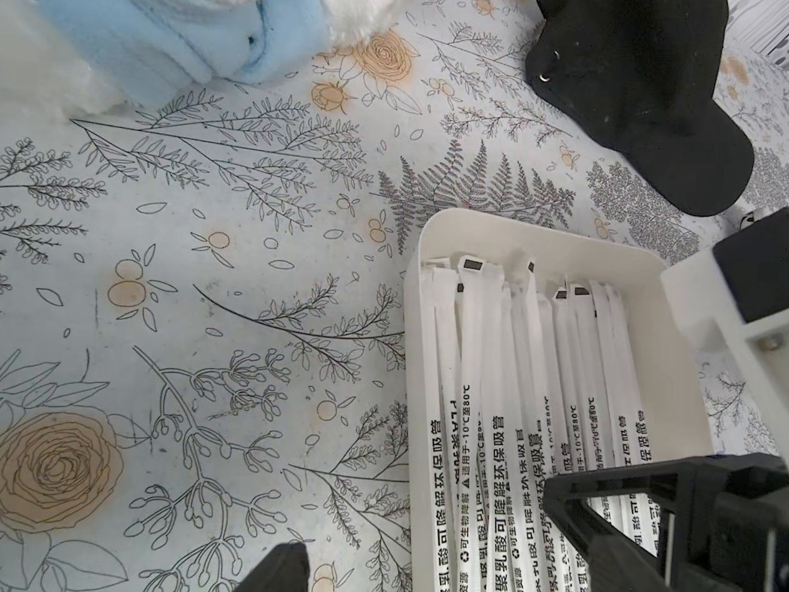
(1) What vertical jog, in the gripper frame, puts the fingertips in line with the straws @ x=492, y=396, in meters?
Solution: Down: 0.049m.
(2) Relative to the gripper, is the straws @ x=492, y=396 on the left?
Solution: No.
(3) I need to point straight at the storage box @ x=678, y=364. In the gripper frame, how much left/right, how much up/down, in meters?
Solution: Right: 0.150m, down: 0.057m.
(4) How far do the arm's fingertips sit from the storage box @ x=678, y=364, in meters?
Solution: 0.229m.
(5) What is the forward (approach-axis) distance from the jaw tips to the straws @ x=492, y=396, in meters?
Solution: 0.123m.
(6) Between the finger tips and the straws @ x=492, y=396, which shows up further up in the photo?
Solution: The straws @ x=492, y=396.
